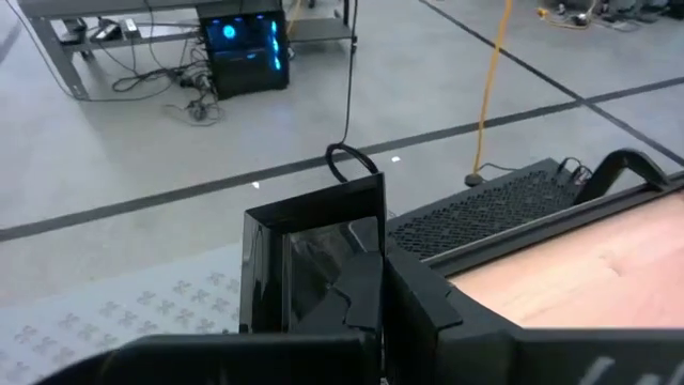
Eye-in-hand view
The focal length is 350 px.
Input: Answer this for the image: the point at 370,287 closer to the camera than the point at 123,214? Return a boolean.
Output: True
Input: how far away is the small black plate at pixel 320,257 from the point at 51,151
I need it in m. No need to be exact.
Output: Around 2.2 m.
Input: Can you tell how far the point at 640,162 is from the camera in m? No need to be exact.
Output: 0.4 m.
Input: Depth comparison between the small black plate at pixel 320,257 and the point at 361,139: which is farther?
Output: I'd go with the point at 361,139.
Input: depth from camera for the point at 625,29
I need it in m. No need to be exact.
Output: I'd estimate 3.1 m.
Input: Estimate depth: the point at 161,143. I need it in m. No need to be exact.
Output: About 1.8 m from the camera.
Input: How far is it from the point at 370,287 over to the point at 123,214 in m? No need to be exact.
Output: Roughly 1.7 m in a straight line.
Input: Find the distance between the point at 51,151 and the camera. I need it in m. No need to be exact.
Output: Looks like 1.7 m.
